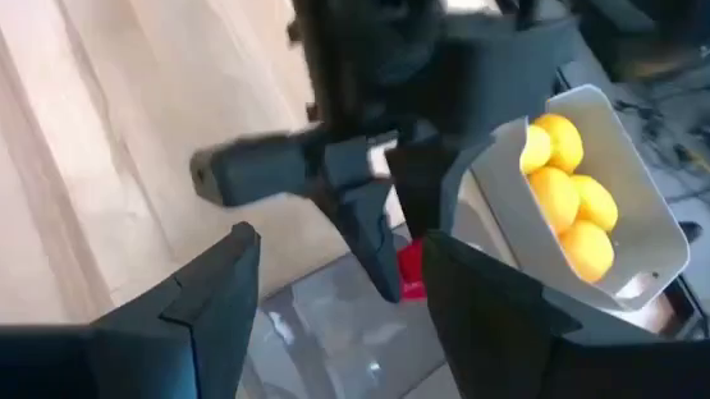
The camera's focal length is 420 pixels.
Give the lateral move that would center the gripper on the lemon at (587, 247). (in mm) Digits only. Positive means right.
248
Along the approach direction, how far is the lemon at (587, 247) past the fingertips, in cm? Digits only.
23.7
